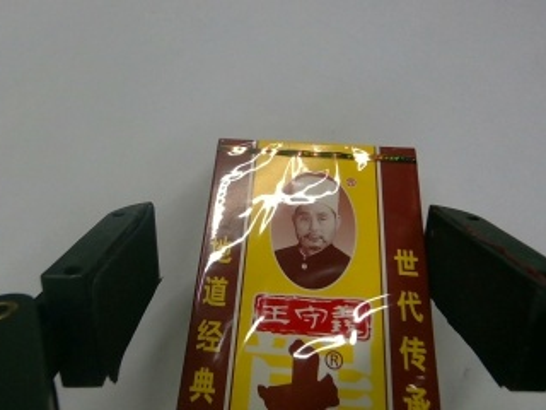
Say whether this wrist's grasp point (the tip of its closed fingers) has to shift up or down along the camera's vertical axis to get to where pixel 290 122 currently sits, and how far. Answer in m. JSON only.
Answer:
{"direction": "up", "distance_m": 0.039}

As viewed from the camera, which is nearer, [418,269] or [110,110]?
[418,269]

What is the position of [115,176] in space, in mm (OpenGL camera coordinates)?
(-58, 10, -134)

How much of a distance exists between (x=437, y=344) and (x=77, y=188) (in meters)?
0.130

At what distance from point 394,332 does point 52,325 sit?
0.239ft

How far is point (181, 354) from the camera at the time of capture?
0.358 ft

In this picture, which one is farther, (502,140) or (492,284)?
(502,140)

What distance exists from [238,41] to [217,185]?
0.283ft

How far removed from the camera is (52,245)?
12.3 cm

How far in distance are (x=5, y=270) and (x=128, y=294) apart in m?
0.074

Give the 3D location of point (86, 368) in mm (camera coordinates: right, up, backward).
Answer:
(-34, -30, -65)

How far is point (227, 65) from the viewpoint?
0.155 metres

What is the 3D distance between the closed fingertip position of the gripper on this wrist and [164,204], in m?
0.046

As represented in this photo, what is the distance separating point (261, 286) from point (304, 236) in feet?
0.057

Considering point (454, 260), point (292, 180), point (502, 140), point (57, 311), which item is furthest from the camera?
point (502, 140)

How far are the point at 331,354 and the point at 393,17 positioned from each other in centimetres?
14.7

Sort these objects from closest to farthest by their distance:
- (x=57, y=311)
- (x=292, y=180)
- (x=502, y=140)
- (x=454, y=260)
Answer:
(x=57, y=311)
(x=454, y=260)
(x=292, y=180)
(x=502, y=140)

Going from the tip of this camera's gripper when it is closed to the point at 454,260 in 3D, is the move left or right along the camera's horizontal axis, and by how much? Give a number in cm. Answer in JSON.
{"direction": "right", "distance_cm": 3.5}

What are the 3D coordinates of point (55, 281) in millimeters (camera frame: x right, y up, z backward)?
(-36, -13, -60)

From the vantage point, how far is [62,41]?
0.163m

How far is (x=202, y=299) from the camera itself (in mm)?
92

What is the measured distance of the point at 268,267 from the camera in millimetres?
95

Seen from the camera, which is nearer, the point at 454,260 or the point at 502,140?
the point at 454,260

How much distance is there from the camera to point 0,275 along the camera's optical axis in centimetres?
11.9

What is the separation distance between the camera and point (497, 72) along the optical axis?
0.152m

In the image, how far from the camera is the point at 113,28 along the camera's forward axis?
166mm

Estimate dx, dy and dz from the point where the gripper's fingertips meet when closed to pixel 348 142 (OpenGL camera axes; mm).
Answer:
(24, 31, -25)
